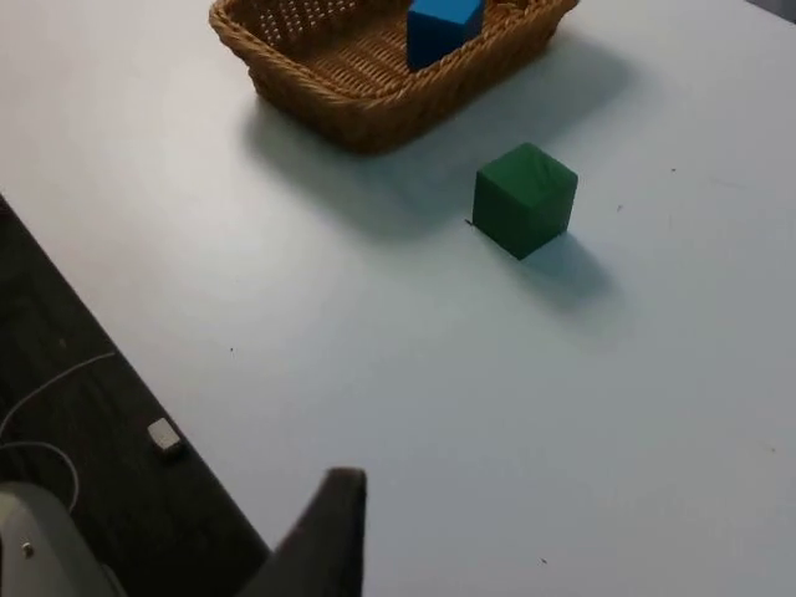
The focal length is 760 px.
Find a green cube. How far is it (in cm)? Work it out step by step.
Location: (526, 187)
Opposite edges: (492, 239), (553, 159)
Size in pixels = sqrt((553 - 492)^2 + (239 - 159)^2) = 101 px
Real size ≈ 6.8 cm
Distance from the camera = focal length * real size / size in pixels = 760 * 6.8 / 101 = 51.2 cm
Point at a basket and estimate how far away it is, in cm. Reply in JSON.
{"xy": [325, 59], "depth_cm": 66.6}
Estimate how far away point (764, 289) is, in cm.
52.1
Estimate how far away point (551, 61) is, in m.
0.686
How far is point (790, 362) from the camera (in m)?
0.483
